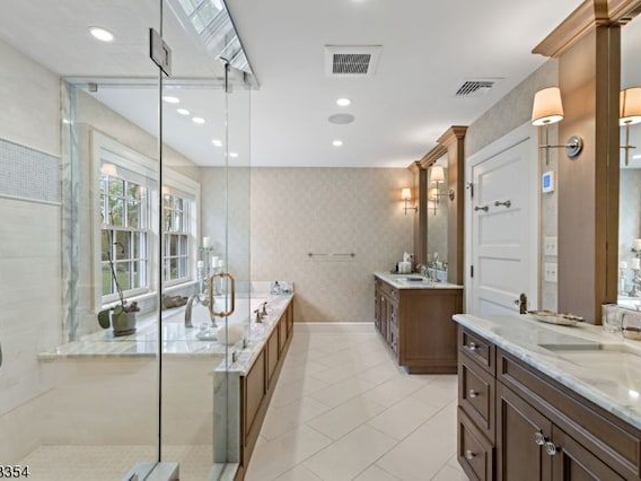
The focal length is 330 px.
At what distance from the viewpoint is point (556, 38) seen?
5.91 feet

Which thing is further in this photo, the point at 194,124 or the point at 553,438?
the point at 194,124

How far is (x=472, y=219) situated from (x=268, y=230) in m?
2.97

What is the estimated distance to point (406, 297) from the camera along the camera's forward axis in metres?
3.41

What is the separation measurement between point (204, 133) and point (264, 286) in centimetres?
312

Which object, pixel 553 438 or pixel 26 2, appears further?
pixel 26 2

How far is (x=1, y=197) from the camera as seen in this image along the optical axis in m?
1.42

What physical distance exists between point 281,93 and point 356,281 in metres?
3.14

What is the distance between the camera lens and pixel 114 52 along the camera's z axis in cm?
178

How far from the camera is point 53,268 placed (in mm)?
1721

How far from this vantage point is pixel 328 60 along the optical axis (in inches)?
84.6

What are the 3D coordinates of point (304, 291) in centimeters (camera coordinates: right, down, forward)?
(-25, 79, 503)

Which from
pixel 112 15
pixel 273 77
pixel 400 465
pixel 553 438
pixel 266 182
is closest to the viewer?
pixel 553 438

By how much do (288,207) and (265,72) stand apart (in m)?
2.80

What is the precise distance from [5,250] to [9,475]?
945 millimetres

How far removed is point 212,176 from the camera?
2.34m

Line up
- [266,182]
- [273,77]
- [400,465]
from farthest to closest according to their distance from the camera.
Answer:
[266,182], [273,77], [400,465]

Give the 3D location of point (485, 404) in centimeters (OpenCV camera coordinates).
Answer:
(78, 78, 151)

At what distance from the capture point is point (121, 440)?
67.7 inches

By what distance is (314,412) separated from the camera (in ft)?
8.48

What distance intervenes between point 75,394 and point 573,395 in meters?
2.29

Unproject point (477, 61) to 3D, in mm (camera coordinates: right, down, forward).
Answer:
(1053, -1195, 2142)

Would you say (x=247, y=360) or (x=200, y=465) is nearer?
(x=200, y=465)
